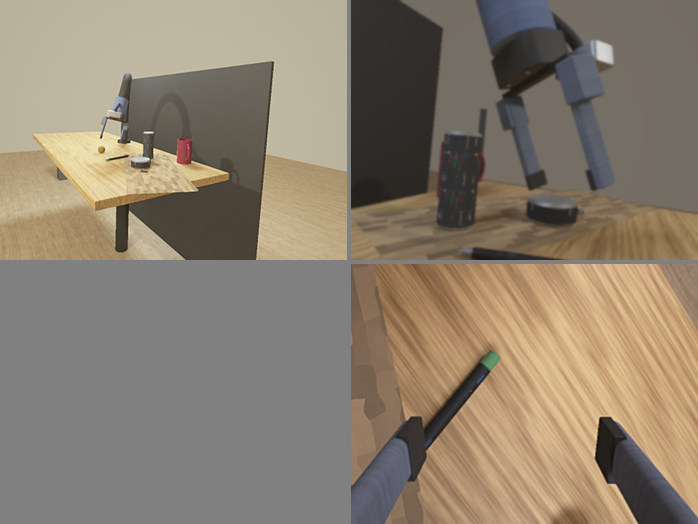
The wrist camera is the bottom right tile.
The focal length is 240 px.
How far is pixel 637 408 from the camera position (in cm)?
24.6

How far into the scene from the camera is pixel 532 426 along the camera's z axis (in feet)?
0.721

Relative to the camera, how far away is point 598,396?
234 mm

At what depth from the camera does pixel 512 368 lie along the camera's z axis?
0.209 m

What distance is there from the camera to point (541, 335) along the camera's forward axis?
0.697 feet

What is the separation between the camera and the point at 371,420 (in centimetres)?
18.3

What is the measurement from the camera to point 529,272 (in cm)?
20.3

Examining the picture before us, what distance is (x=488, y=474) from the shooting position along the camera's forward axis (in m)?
0.214
